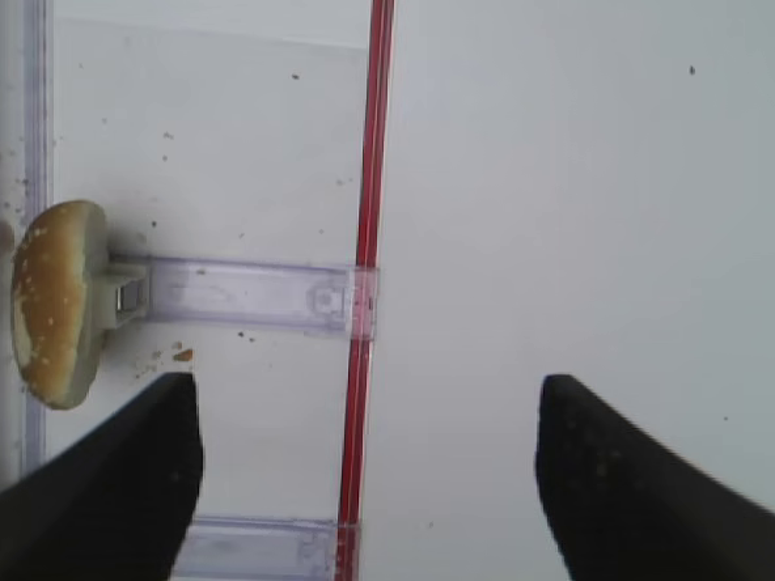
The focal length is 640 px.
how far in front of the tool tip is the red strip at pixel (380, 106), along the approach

Approx. 22.1 centimeters.

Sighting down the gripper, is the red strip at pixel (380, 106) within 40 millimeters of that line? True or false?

True.

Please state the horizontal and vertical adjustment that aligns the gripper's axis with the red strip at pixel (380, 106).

Right: 0.7 centimeters / up: 2.3 centimeters.

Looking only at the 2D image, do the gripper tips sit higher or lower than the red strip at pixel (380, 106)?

Lower.

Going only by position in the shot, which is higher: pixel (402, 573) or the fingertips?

The fingertips.

